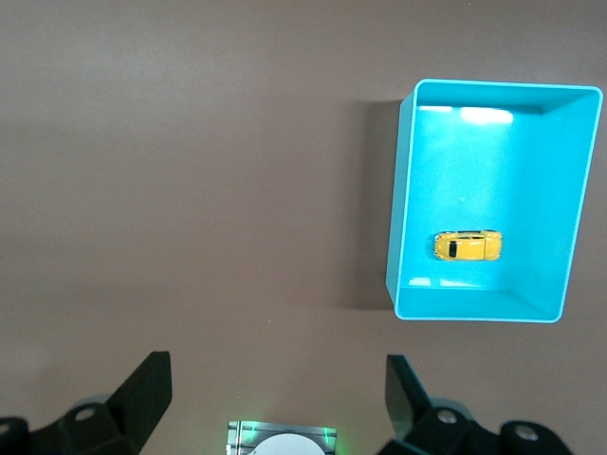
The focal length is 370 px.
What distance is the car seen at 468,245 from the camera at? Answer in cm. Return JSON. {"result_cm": 55.9}
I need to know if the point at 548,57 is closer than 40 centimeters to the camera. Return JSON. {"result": false}
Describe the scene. A bright blue rectangular container sits on a plain brownish-grey surface, with a small yellow toy car inside it. Two black gripper fingers reach in from the bottom corners, and part of a device with a white rounded top and a green glow shows between them.
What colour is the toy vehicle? Yellow
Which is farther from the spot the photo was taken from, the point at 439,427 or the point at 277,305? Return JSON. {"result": "point at 277,305"}
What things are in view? A blue container, a yellow toy car, two black gripper fingers and part of a device with a white rounded top are in view.
